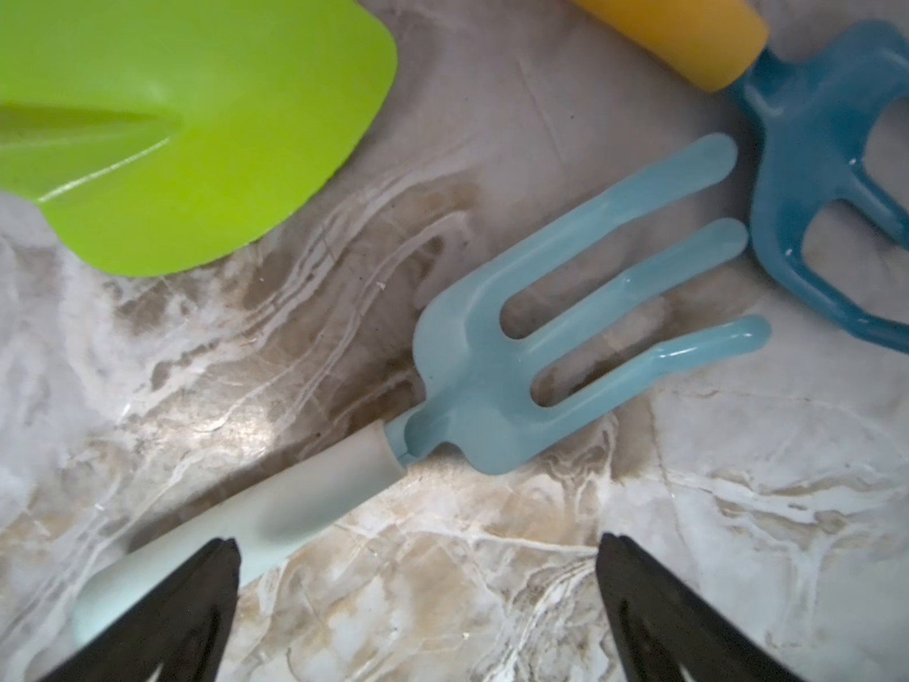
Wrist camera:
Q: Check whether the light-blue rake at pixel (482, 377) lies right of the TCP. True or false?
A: true
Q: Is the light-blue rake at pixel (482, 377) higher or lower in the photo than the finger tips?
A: In the photo, the light-blue rake at pixel (482, 377) appears higher than the finger tips.
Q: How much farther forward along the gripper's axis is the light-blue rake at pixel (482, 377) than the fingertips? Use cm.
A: 4 cm along the approach axis.
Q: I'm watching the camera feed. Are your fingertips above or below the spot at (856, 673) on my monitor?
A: The fingertips appear above the spot at (856, 673) in the picture.
